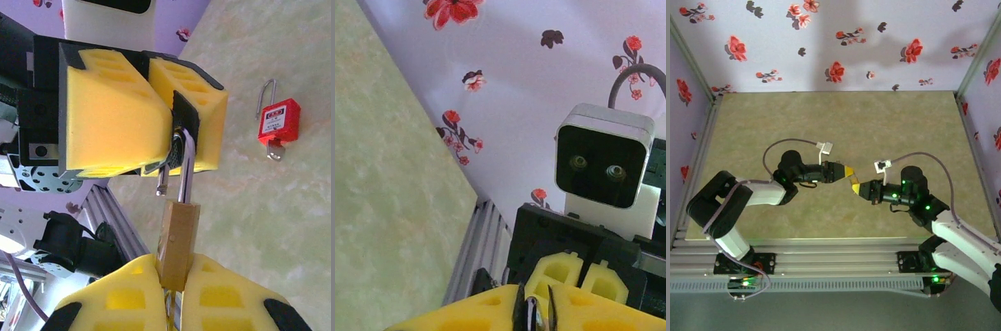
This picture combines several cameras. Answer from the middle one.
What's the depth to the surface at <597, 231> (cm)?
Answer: 16.7 centimetres
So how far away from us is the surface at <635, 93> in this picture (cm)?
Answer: 61.8 centimetres
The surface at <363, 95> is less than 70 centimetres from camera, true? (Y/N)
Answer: Y
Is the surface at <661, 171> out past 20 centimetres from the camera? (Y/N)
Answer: N
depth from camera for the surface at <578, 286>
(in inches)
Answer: 5.7 inches
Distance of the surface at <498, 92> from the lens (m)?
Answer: 0.639 metres
